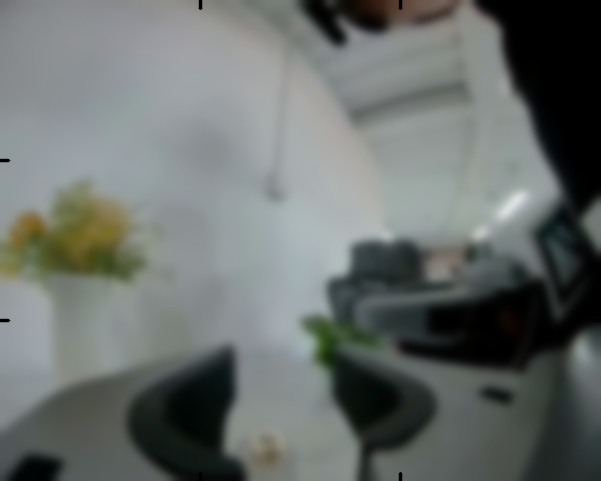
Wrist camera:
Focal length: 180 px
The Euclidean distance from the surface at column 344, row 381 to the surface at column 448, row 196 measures four thousand three hundred forty-nine millimetres.
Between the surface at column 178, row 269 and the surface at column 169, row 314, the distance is one hundred fifteen millimetres.
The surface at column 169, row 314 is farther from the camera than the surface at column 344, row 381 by two hundred eighty-one millimetres.
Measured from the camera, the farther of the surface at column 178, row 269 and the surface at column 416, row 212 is the surface at column 416, row 212.
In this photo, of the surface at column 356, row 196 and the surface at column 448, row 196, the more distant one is the surface at column 448, row 196.
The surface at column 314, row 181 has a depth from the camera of nine hundred twenty millimetres.
